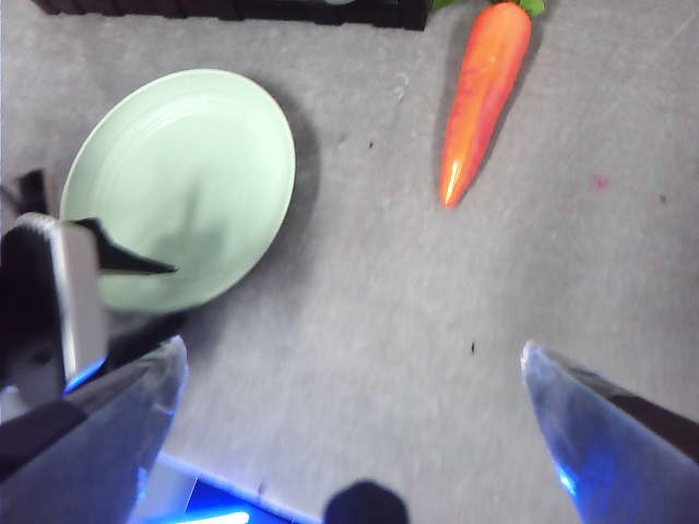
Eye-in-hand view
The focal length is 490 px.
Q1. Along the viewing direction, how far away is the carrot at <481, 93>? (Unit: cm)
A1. 32.8

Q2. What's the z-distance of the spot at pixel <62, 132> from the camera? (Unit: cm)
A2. 45.0

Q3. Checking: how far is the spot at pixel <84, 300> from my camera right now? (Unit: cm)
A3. 22.3

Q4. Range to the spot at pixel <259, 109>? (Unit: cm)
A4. 38.2

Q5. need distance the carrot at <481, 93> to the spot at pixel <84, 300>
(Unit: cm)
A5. 26.4

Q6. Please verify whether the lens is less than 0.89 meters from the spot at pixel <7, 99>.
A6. yep

